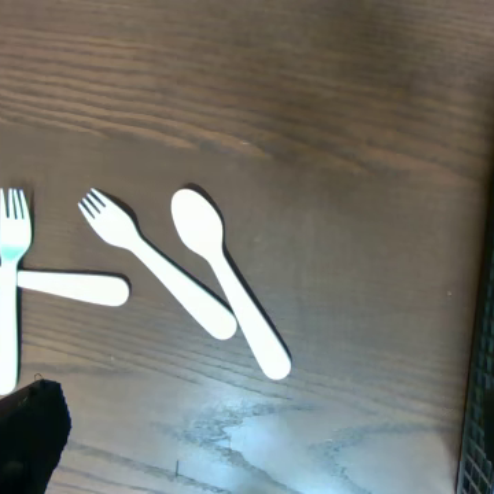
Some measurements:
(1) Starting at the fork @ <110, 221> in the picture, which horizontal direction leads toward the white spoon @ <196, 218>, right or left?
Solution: Right
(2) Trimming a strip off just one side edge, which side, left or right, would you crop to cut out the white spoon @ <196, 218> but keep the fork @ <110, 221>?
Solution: Right
